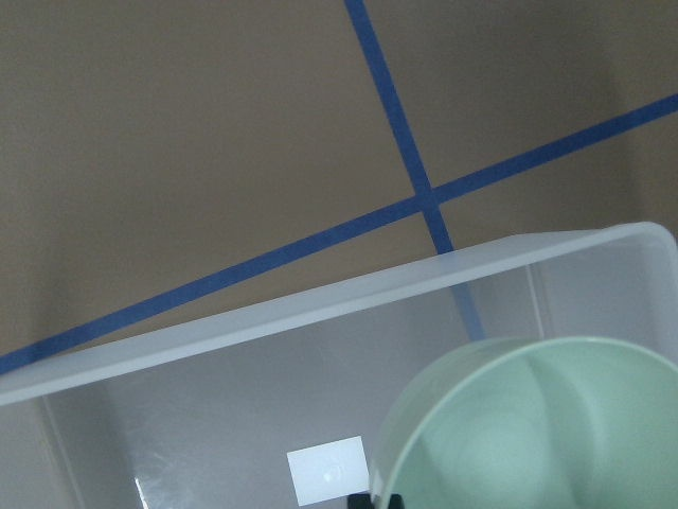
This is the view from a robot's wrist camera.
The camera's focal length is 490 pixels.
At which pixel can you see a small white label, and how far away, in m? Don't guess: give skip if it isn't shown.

(x=328, y=469), 0.294 m

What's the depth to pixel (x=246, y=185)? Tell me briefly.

The depth is 0.275 m.

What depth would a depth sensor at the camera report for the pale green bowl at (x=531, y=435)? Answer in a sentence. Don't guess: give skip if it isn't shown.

The camera is 0.212 m from the pale green bowl at (x=531, y=435).

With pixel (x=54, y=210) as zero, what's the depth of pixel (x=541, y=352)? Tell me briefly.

Something like -0.060 m.

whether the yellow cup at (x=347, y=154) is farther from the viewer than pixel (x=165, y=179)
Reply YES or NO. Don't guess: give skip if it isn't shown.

skip

